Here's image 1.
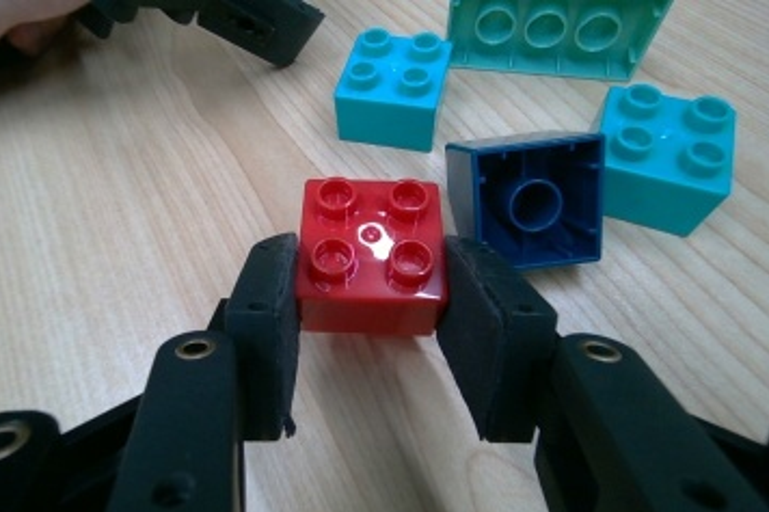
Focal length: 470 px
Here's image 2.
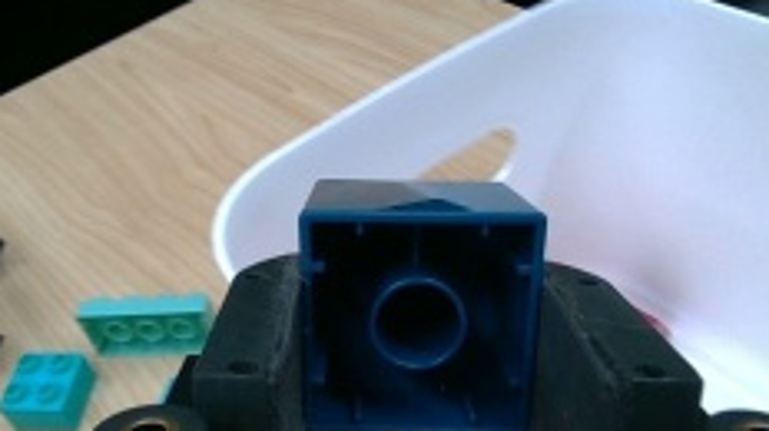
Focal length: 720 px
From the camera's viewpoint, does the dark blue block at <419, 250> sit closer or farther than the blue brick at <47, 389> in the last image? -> closer
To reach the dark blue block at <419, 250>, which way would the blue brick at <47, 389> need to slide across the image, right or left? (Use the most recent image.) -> right
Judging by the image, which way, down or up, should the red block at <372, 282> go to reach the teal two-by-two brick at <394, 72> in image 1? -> up
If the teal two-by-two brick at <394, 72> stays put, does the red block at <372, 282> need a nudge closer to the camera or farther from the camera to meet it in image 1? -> farther
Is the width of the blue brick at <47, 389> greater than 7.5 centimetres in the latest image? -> nope
